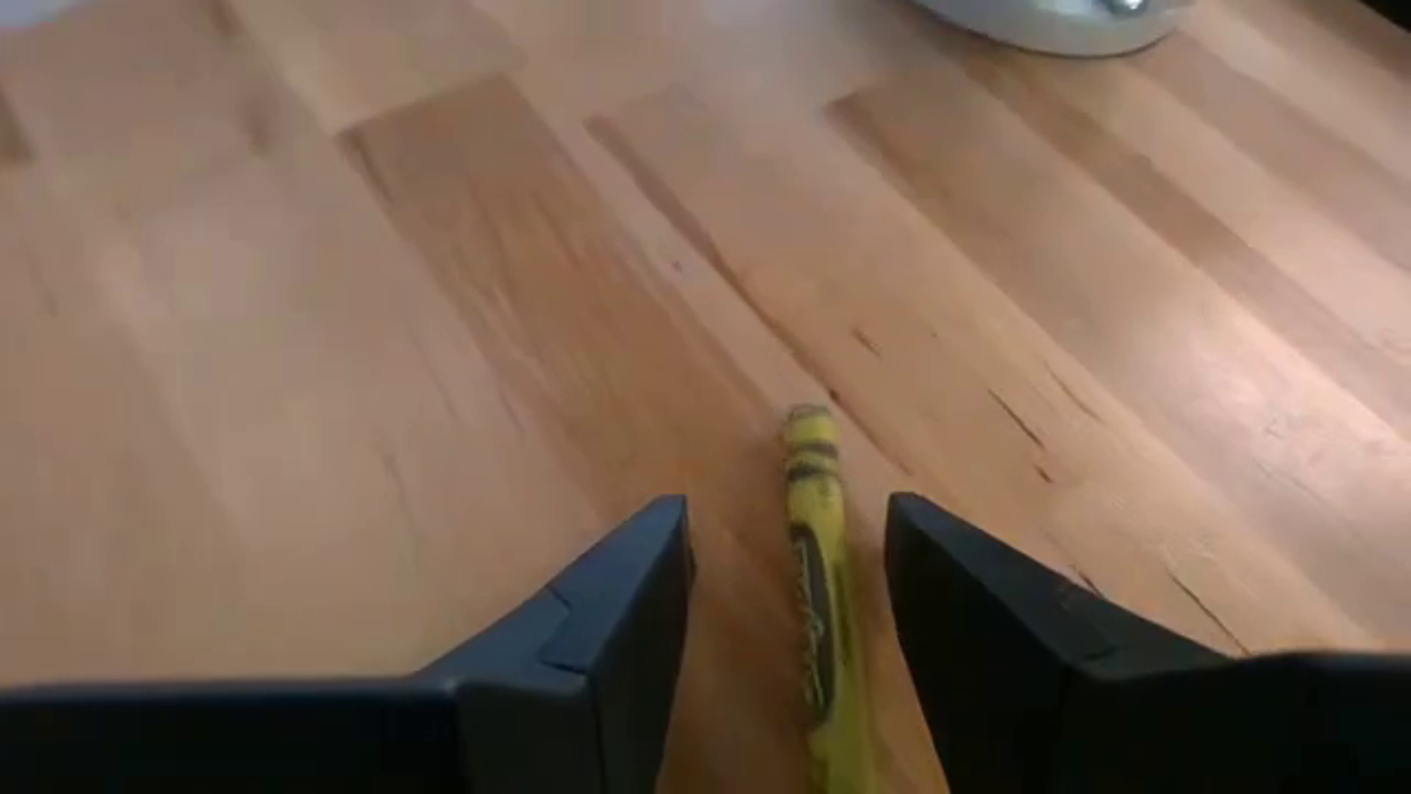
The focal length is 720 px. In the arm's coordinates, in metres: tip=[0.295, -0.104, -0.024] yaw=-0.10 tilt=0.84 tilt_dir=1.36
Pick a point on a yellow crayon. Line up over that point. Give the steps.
Yellow crayon: pixel (814, 578)
Going straight down, the gripper lands at: (786, 520)
Error right in the image ≈ 0.001 m
Error up in the image ≈ -0.011 m
Image right, in the arm's axes = (cos(yaw), sin(yaw)) = (cos(-0.10), sin(-0.10)) = (0.995, -0.100)
Image up, in the arm's axes = (-sin(yaw), cos(yaw)) = (0.100, 0.995)
Move = error right × image right + error up × image up = 0.001 × (0.995, -0.100) + (-0.011) × (0.100, 0.995) = (0.000, -0.011) m
New position = tip + move = (0.295, -0.104) + (0.000, -0.011) = (0.295, -0.115) m
Distance to move = √(0.000² + (-0.011)²) = 0.011 m
Lined up to begin with (within 0.02 m)? 0.011 < 0.02, so yes
